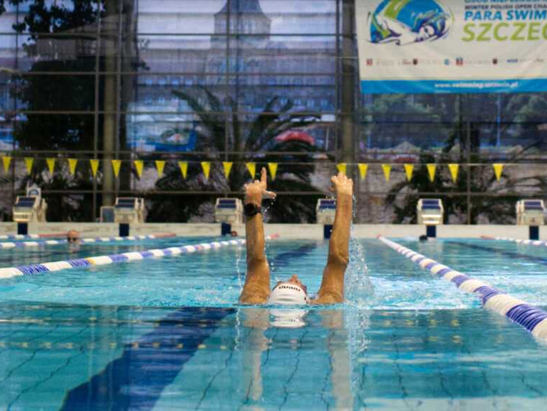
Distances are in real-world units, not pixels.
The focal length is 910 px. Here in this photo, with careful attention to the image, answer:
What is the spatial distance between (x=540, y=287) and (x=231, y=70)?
1434 centimetres

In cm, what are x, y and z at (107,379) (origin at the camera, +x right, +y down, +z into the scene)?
(-45, 47, 246)

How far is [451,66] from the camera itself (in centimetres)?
1795

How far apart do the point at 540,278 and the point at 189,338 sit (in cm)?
415

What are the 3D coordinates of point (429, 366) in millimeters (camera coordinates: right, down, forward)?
(462, 474, 2672)

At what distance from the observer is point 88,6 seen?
64.8ft

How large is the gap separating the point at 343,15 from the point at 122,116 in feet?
17.2

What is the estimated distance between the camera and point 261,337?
3203 millimetres

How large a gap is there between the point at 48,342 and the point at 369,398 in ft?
4.29

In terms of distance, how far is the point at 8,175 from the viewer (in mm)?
19199

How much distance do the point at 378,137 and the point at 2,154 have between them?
7.98 metres

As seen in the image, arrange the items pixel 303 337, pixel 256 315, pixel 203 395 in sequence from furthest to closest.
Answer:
pixel 256 315, pixel 303 337, pixel 203 395

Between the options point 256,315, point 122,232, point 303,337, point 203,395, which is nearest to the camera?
point 203,395

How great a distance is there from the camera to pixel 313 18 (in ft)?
64.2

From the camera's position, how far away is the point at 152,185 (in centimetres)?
1918

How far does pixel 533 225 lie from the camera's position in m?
17.2

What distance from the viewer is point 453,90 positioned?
1795 centimetres

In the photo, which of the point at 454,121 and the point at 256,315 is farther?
the point at 454,121

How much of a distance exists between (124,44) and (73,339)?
679 inches

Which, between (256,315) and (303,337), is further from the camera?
(256,315)

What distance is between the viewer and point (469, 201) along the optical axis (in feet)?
62.2

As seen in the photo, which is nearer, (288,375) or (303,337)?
(288,375)

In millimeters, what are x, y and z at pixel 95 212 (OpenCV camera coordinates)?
(-3788, 159, 19237)
